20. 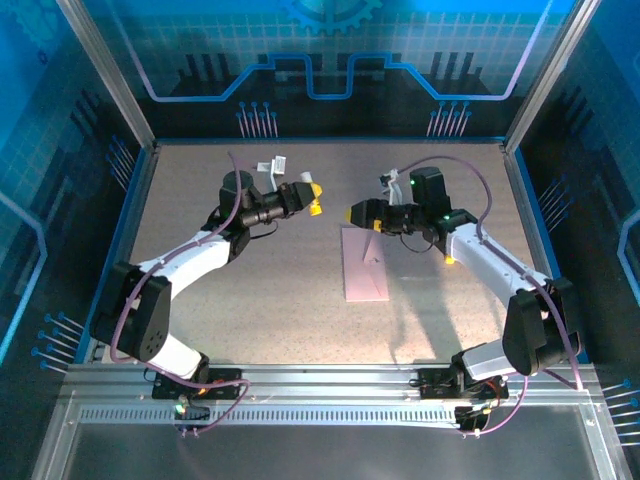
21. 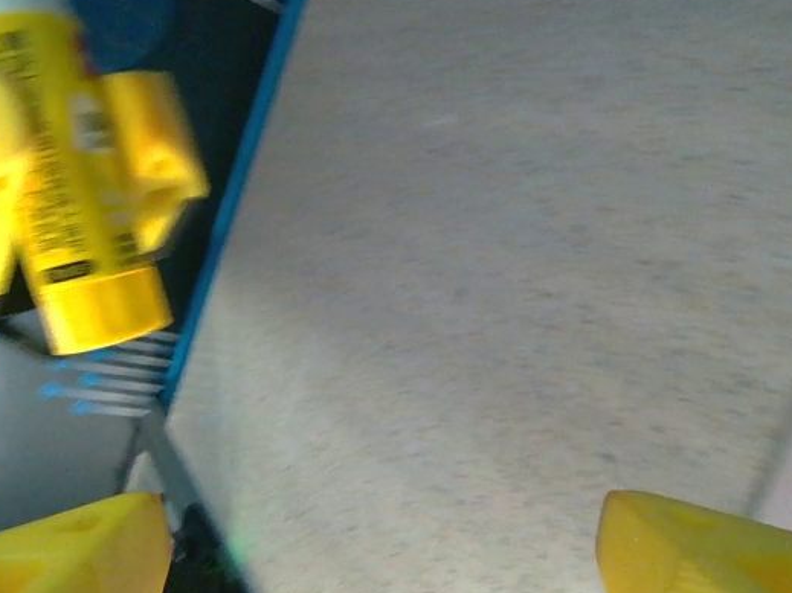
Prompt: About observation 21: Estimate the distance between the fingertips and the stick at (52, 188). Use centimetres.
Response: I'd put it at 9.5 cm.

